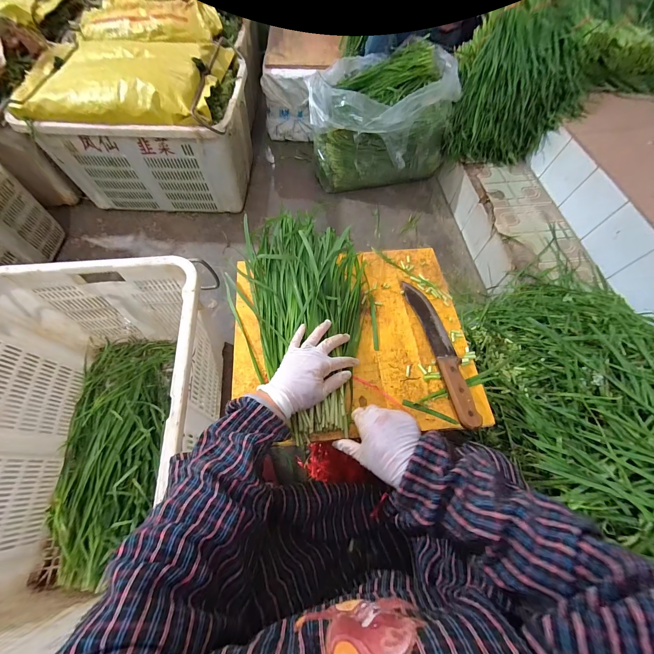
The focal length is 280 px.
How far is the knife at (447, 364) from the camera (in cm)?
48.8
